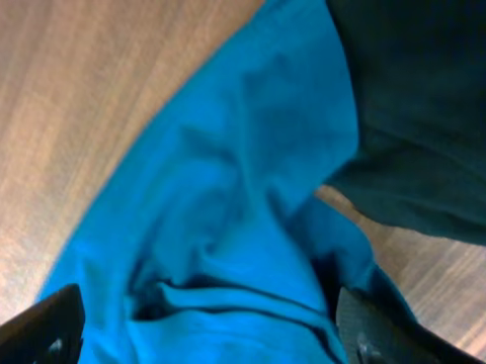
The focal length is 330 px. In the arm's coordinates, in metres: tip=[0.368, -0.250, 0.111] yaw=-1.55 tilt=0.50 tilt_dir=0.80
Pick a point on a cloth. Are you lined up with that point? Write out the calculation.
Cloth: pixel (211, 258)
Where the gripper would land: (283, 226)
Error right in the image ≈ -0.048 m
Error up in the image ≈ -0.026 m
Image right, in the arm's axes = (cos(yaw), sin(yaw)) = (cos(-1.55), sin(-1.55)) = (0.021, -1.000)
Image up, in the arm's axes = (-sin(yaw), cos(yaw)) = (1.000, 0.021)
Move = error right × image right + error up × image up = -0.048 × (0.021, -1.000) + (-0.026) × (1.000, 0.021) = (-0.027, 0.047) m
Goal = tip + move = (0.368, -0.250) + (-0.027, 0.047) = (0.341, -0.203) m
Distance to move = √((-0.027)² + 0.047²) = 0.054 m
Lined up (within 0.02 m)? 0.054 ≥ 0.02, so no
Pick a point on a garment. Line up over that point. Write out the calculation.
Garment: pixel (441, 178)
Where the gripper would land: (283, 226)
Error right in the image ≈ 0.079 m
Error up in the image ≈ 0.031 m
Image right, in the arm's axes = (cos(yaw), sin(yaw)) = (cos(-1.55), sin(-1.55)) = (0.021, -1.000)
Image up, in the arm's axes = (-sin(yaw), cos(yaw)) = (1.000, 0.021)
Move = error right × image right + error up × image up = 0.079 × (0.021, -1.000) + 0.031 × (1.000, 0.021) = (0.033, -0.078) m
Goal = tip + move = (0.368, -0.250) + (0.033, -0.078) = (0.401, -0.328) m
Distance to move = √(0.033² + (-0.078)²) = 0.085 m
Lined up before moving (within 0.02 m)? 0.085 ≥ 0.02, so no
